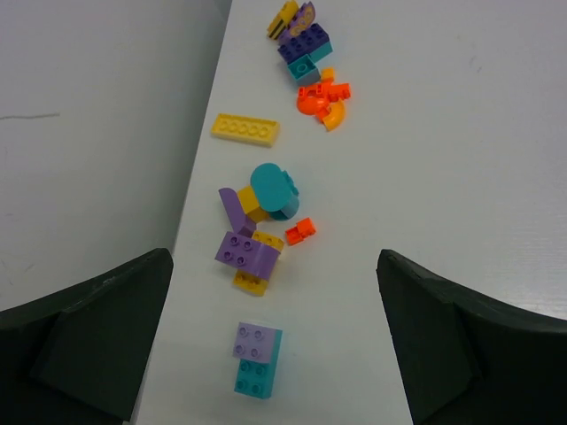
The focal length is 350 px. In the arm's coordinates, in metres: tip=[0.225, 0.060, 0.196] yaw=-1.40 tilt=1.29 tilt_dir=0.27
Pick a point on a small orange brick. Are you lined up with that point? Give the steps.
Small orange brick: at (299, 230)
Where the gripper would land if it went straight down: (353, 311)
Offset right in the picture ≈ -0.049 m
Offset up in the picture ≈ 0.085 m
Picture right, in the arm's axes = (cos(yaw), sin(yaw)) = (cos(-1.40), sin(-1.40)) = (0.170, -0.985)
Picture up, in the arm's axes = (-sin(yaw), cos(yaw)) = (0.985, 0.170)
Move = offset right × picture right + offset up × picture up = -0.049 × (0.170, -0.985) + 0.085 × (0.985, 0.170) = (0.075, 0.063) m
Target = tip + move = (0.225, 0.060) + (0.075, 0.063) = (0.300, 0.123) m
Distance to move = √(0.075² + 0.063²) = 0.098 m
Lined up (within 0.02 m)? 0.098 ≥ 0.02, so no
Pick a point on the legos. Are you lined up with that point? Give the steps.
Legos: at (267, 191)
Where the gripper would land if it went straight down: (353, 311)
Offset right in the picture ≈ -0.080 m
Offset up in the picture ≈ 0.127 m
Picture right, in the arm's axes = (cos(yaw), sin(yaw)) = (cos(-1.40), sin(-1.40)) = (0.170, -0.985)
Picture up, in the arm's axes = (-sin(yaw), cos(yaw)) = (0.985, 0.170)
Move = offset right × picture right + offset up × picture up = -0.080 × (0.170, -0.985) + 0.127 × (0.985, 0.170) = (0.111, 0.100) m
Target = tip + move = (0.225, 0.060) + (0.111, 0.100) = (0.336, 0.160) m
Distance to move = √(0.111² + 0.100²) = 0.149 m
Lined up (within 0.02 m)? 0.149 ≥ 0.02, so no
